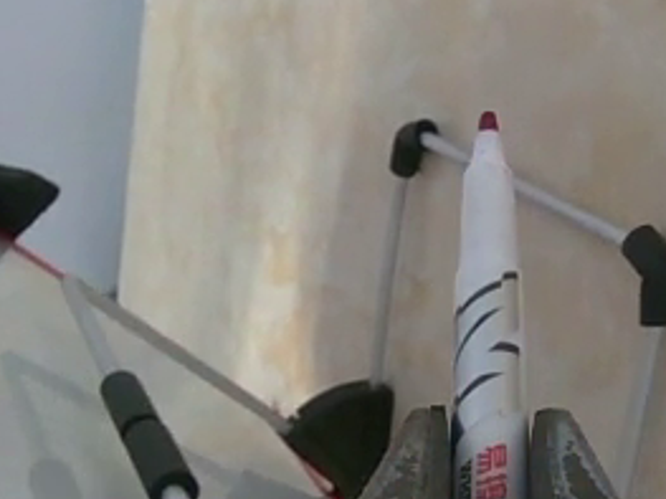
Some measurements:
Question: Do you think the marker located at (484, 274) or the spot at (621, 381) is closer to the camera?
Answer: the marker located at (484, 274)

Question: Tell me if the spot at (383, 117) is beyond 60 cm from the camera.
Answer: no

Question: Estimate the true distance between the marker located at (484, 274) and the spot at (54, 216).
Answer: 79.4 cm

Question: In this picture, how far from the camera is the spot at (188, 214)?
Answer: 67.9 cm

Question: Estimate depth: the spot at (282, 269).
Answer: 52.2 cm

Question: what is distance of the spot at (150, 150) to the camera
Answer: 77.2 cm

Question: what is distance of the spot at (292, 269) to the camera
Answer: 50.7 cm

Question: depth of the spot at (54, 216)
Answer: 90.6 cm

